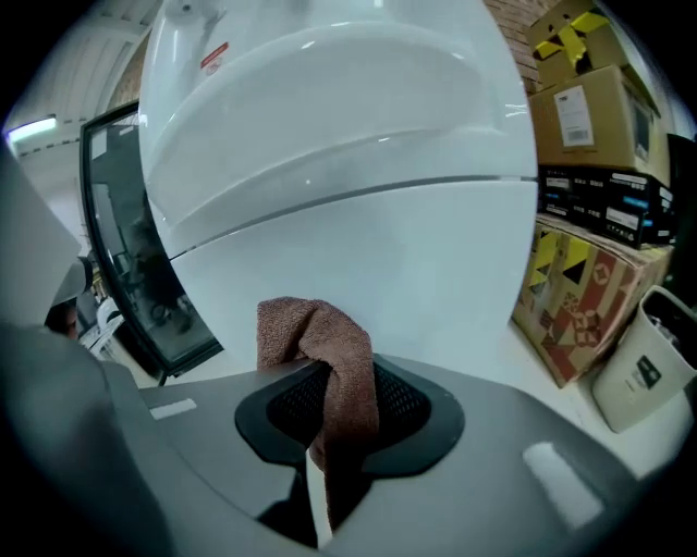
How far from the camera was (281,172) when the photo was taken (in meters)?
0.067

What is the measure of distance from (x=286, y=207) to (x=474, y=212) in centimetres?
9.2

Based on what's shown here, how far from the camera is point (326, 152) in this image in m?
0.062

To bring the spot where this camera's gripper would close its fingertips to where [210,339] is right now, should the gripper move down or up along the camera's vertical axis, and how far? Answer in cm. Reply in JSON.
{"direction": "down", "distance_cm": 20.5}

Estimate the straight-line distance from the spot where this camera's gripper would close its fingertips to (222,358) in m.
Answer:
0.671

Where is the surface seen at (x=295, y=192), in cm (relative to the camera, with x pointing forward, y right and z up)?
(7.1, -2.6, 3.9)

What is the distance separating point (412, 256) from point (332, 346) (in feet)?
0.231

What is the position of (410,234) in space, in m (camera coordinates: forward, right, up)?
(0.075, 0.028, 0.019)

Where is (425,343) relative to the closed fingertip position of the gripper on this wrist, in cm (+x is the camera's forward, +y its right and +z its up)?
(0.1, 6.0, 0.3)

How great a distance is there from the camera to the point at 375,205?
71mm

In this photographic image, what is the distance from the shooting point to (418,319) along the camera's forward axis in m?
0.098

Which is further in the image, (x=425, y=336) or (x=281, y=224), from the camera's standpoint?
(x=425, y=336)

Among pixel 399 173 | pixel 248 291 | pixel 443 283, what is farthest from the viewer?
pixel 248 291

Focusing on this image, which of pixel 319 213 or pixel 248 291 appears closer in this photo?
pixel 319 213

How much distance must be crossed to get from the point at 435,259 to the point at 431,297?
0.024m

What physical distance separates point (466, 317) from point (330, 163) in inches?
4.65

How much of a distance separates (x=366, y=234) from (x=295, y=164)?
1.84 inches

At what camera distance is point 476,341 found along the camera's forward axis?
0.102m

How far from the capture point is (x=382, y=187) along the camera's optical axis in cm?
6.7

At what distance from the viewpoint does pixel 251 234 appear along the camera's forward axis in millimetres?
85

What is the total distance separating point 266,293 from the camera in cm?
10.3

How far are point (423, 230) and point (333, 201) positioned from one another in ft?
0.145

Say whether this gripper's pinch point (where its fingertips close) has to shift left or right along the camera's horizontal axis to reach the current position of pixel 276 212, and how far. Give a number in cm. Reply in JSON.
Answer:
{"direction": "left", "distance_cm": 3.1}

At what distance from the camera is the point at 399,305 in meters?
0.095

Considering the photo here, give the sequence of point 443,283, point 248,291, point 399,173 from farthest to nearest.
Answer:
point 248,291 > point 443,283 > point 399,173

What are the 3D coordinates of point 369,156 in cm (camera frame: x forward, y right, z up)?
(6.0, 0.8, 5.0)
